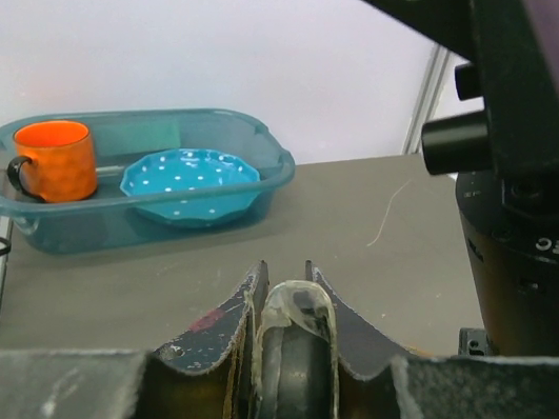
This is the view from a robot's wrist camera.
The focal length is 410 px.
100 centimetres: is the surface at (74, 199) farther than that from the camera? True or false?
False
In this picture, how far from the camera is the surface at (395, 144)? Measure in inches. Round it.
34
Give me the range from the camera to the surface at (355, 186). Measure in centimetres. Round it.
70
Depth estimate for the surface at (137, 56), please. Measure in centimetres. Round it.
60
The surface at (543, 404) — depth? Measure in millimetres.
31
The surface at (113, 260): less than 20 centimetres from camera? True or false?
False
